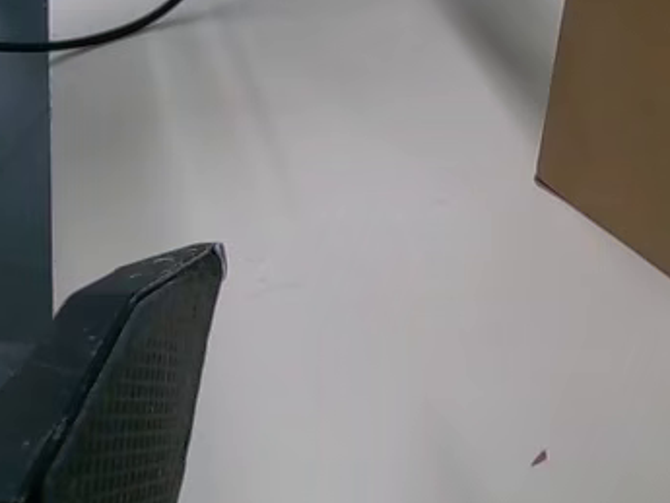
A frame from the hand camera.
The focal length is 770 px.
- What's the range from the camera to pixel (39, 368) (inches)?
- 2.8 in
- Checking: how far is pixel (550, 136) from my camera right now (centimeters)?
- 30.5 cm
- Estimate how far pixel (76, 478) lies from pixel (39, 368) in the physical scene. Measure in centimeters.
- 1.1 cm
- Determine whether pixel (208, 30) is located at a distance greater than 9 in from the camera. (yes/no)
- yes
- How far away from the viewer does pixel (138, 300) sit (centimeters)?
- 7.9 cm
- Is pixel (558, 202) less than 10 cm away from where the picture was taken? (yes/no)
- no
